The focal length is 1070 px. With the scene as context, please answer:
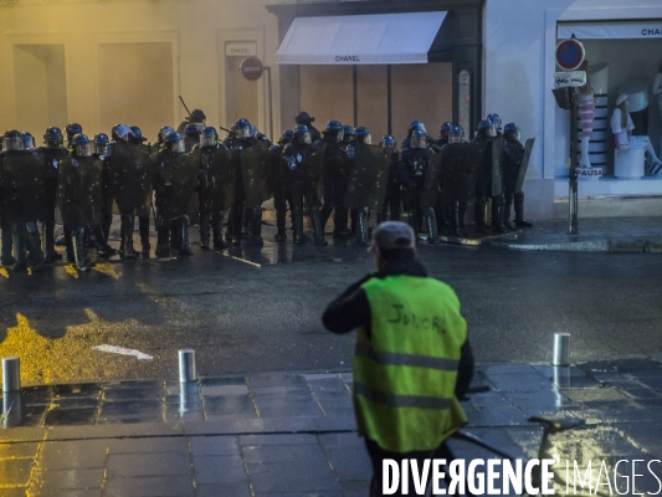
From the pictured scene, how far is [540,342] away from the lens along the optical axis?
975 cm

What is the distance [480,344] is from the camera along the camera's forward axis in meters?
9.63

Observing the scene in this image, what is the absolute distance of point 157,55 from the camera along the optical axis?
24585 mm

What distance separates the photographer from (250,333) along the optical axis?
1020 centimetres

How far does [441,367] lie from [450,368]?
5 centimetres

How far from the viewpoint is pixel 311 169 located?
627 inches

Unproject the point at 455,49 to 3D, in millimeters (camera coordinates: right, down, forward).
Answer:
(2280, -3660, 19652)

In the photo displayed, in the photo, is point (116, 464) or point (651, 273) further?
point (651, 273)

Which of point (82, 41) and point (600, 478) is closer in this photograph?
point (600, 478)

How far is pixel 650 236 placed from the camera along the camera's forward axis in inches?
632

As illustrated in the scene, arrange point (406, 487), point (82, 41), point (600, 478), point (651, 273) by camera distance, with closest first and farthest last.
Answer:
point (406, 487), point (600, 478), point (651, 273), point (82, 41)

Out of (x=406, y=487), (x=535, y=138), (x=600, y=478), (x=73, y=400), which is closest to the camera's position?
(x=406, y=487)

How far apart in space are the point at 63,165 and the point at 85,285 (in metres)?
1.77

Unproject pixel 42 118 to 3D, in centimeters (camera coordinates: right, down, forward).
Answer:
(-696, -313, 2587)

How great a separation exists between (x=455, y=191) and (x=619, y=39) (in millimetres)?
5761

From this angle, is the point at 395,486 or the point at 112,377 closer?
the point at 395,486

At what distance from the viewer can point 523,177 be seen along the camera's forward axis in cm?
1757

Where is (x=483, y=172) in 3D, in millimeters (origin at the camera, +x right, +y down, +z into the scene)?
(2390, -1195, 16746)

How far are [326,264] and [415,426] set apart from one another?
385 inches

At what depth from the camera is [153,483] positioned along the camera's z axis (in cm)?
609

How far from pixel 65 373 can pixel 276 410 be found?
7.33 ft

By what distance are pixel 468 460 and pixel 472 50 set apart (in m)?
14.1

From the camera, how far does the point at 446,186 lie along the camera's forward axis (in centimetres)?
1645
